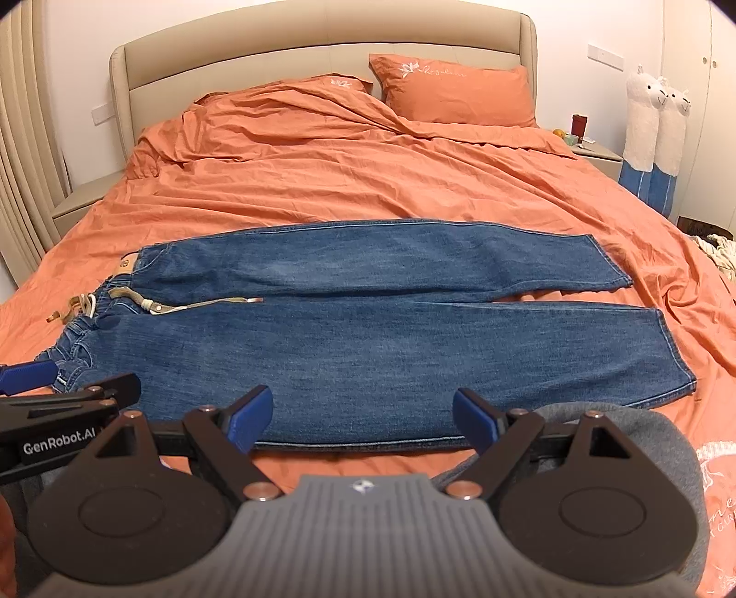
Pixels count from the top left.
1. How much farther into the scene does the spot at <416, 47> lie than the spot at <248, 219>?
0.495 m.
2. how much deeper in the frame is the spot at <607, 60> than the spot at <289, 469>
0.918 m.
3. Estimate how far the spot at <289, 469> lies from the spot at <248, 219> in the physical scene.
0.488 m.
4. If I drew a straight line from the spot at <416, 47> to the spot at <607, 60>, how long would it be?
1.239 m.
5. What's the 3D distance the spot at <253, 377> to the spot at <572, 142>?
1.765 m.
